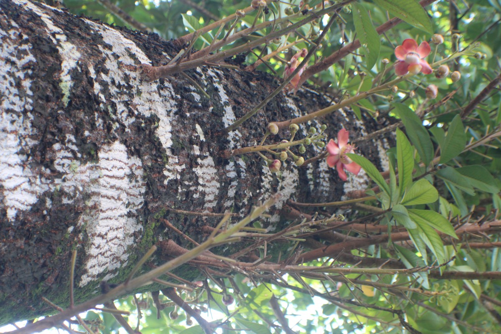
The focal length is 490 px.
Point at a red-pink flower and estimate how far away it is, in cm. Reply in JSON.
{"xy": [341, 155], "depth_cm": 93.4}
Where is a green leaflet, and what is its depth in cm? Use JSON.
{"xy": [404, 162], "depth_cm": 86.6}
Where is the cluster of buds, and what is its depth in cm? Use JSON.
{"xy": [287, 144], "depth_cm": 79.5}
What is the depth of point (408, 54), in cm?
92.6
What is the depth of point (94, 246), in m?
0.688
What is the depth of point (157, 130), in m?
0.746
